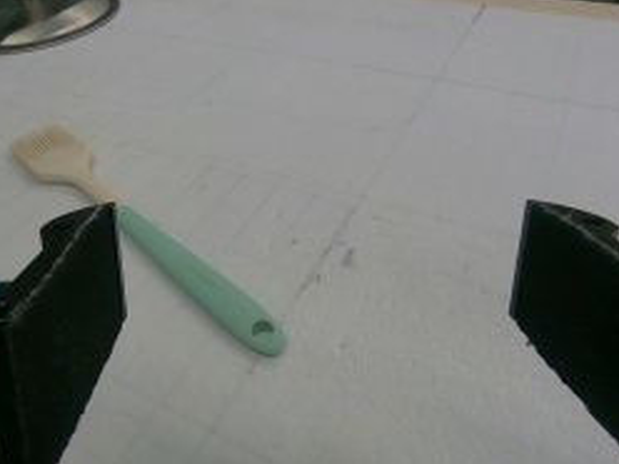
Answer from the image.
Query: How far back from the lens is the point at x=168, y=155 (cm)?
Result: Around 28.3 cm
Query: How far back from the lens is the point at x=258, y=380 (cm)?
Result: Around 18.4 cm
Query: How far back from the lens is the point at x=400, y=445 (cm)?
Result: Around 16.7 cm
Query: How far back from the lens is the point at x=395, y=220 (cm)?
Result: Around 24.1 cm
